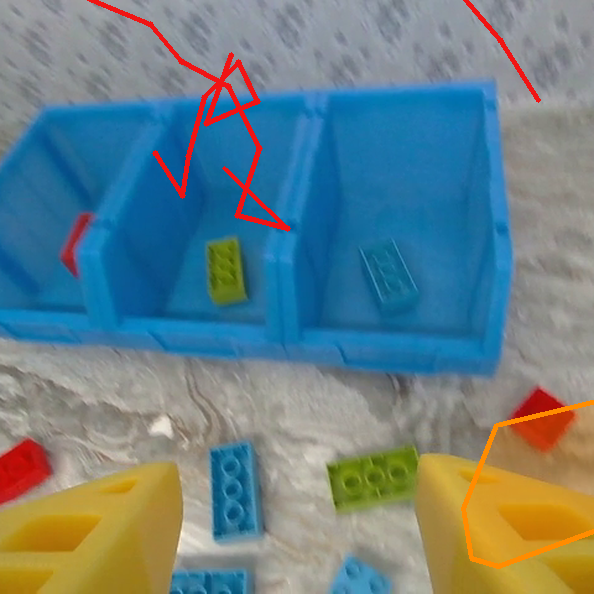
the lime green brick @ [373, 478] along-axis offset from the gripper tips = 0.175 metres
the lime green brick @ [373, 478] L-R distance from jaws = 0.055 metres to the right
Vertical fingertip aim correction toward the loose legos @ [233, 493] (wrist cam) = Down
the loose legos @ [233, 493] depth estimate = 0.339 metres
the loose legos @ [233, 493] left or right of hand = Left
